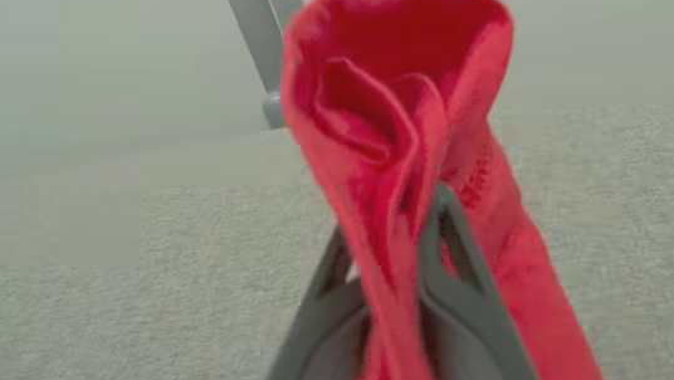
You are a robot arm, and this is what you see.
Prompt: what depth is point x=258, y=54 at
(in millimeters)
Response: Estimated at 689 mm.

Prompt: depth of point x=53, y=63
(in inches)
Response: Roughly 28.2 in.

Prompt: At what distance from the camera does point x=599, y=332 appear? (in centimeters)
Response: Roughly 21.2 cm.

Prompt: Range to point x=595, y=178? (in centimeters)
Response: Somewhere near 27.4 cm.

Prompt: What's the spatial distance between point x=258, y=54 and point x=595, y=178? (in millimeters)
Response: 484 mm or so.

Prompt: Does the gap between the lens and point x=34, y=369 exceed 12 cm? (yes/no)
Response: yes

